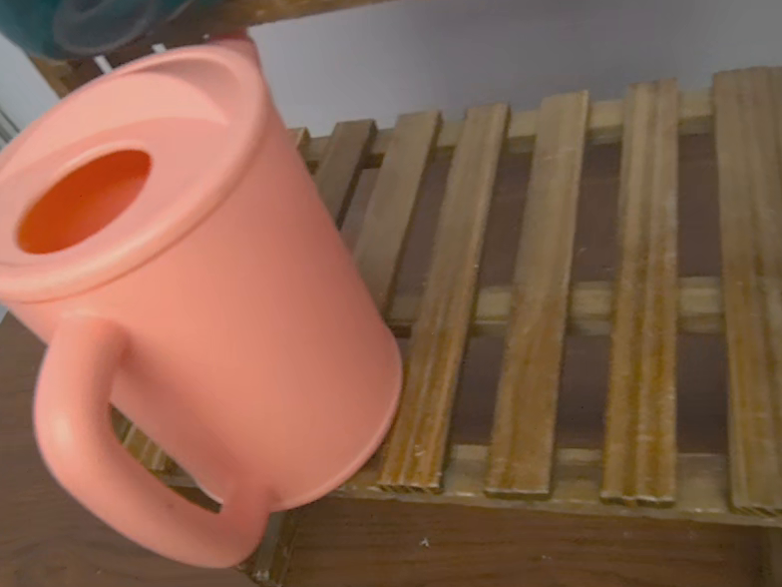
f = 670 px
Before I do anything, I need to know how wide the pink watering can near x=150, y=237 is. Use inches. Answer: Approx. 3.7 in
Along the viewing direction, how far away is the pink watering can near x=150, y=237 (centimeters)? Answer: Approx. 16.5 cm
